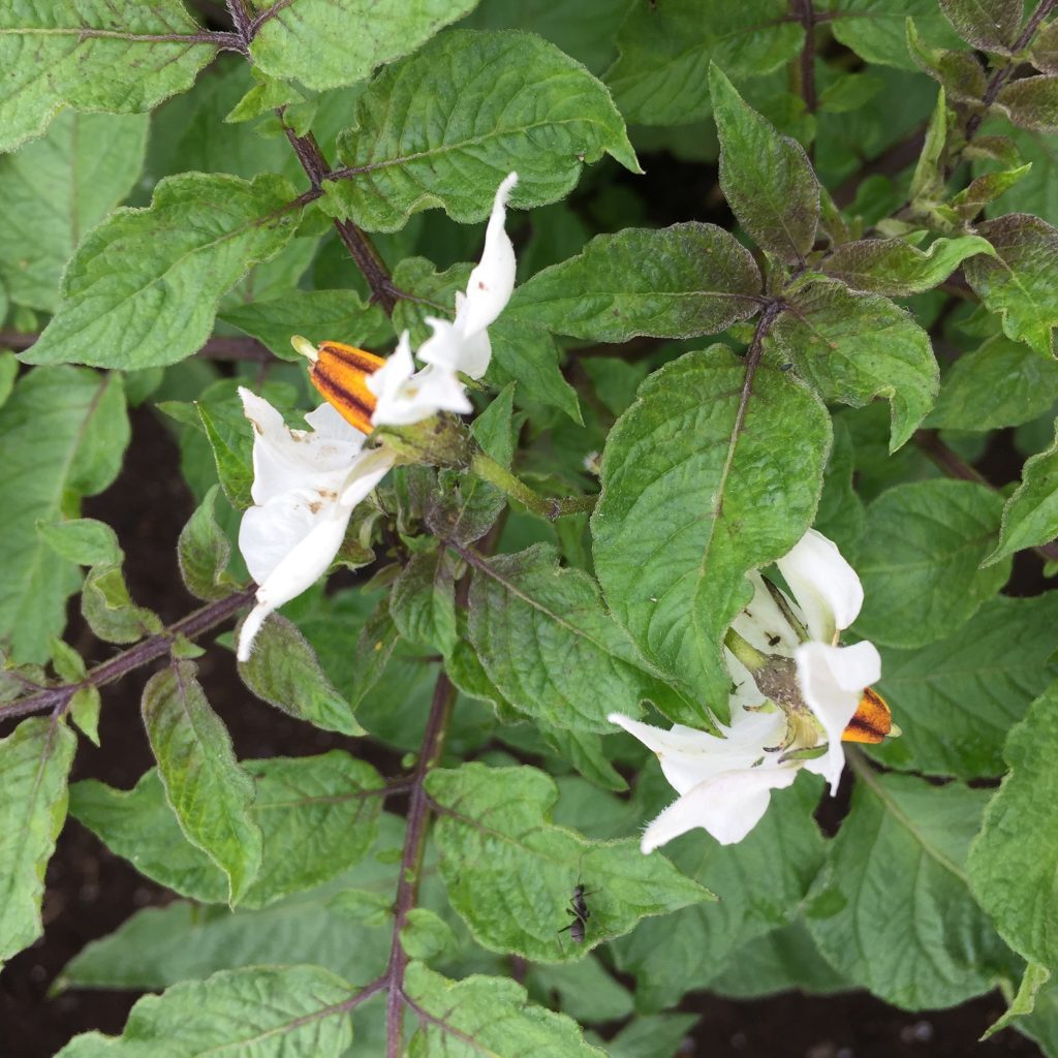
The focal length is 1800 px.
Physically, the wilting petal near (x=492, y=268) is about 0.6 inches in length.
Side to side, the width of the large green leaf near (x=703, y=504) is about 0.6 inches.
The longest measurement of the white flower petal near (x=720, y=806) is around 0.5 inches.
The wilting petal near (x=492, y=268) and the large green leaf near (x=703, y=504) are 1.0 inches apart.
